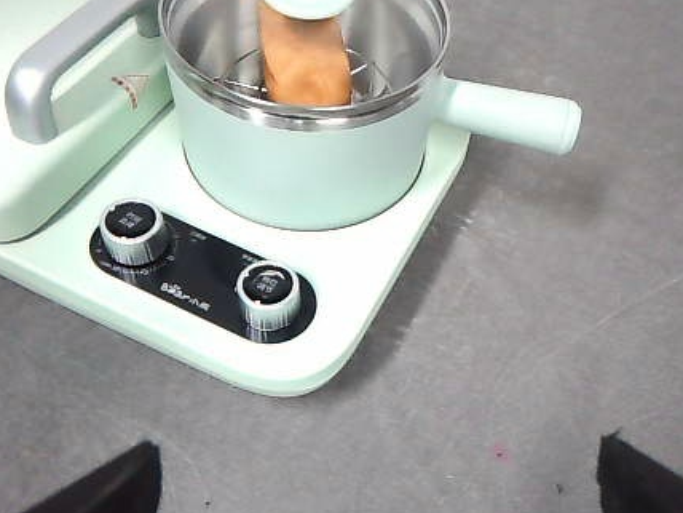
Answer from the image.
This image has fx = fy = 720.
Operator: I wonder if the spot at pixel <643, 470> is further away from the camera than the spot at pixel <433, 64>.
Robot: no
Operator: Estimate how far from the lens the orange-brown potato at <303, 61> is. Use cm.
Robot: 40.1 cm
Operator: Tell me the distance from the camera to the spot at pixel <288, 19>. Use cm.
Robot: 38.6 cm
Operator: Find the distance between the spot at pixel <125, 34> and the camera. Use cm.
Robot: 46.1 cm
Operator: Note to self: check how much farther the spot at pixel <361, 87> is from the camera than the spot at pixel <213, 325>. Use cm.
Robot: 8.5 cm
